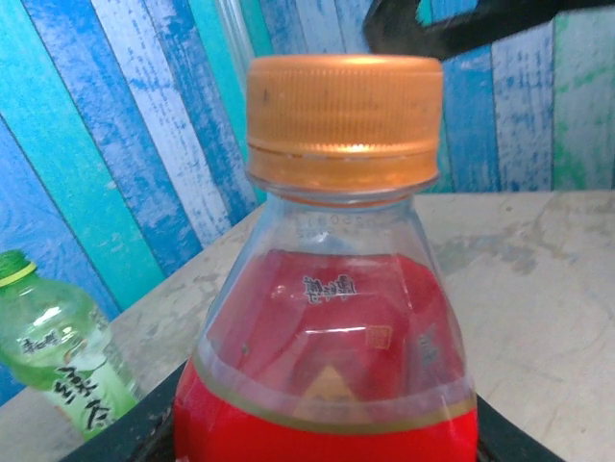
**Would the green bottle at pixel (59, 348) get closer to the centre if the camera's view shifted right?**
no

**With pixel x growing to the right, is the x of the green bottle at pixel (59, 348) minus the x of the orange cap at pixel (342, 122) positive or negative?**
negative

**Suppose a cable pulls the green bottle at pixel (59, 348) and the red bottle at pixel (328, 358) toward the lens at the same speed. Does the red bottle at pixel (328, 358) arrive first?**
yes

